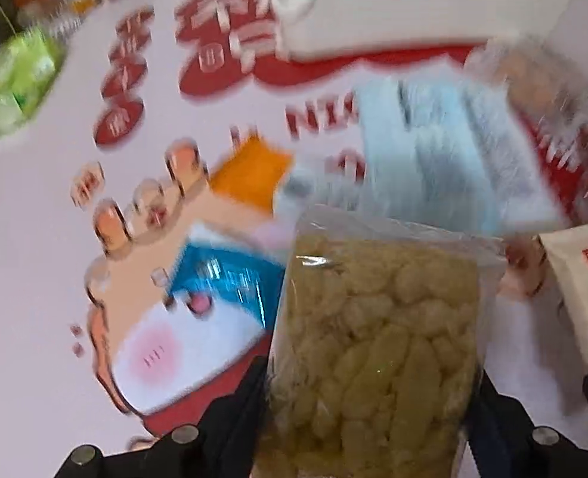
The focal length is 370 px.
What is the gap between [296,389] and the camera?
0.301 ft

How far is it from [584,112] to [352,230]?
0.327 meters

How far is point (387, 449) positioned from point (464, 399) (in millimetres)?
25

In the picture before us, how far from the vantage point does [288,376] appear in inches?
3.70

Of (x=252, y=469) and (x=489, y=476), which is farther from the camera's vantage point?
(x=252, y=469)

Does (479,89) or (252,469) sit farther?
(479,89)

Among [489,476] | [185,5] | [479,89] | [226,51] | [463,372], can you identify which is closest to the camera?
[489,476]

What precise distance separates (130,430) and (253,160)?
19.5 centimetres

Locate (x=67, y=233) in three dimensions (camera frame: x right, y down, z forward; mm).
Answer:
(-189, -8, 263)

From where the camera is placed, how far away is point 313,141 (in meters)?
0.267

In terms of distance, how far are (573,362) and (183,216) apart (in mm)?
286

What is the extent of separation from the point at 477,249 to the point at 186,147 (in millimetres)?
241

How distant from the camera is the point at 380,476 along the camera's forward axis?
78mm

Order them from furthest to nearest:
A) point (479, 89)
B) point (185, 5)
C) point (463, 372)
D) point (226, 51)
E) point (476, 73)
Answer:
point (185, 5) → point (226, 51) → point (476, 73) → point (479, 89) → point (463, 372)

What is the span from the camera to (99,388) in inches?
8.28

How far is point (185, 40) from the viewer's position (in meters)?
0.346

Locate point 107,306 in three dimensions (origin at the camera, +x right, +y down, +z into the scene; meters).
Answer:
(-0.134, 0.044, 0.233)

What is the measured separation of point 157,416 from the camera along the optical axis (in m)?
0.200

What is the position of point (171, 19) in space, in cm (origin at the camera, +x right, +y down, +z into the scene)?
(-16.1, -26.7, 37.4)

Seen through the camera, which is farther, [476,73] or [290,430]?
[476,73]

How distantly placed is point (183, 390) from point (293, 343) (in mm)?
142

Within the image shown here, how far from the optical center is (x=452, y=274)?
0.304 feet

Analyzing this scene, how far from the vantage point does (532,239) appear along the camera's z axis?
0.709 ft
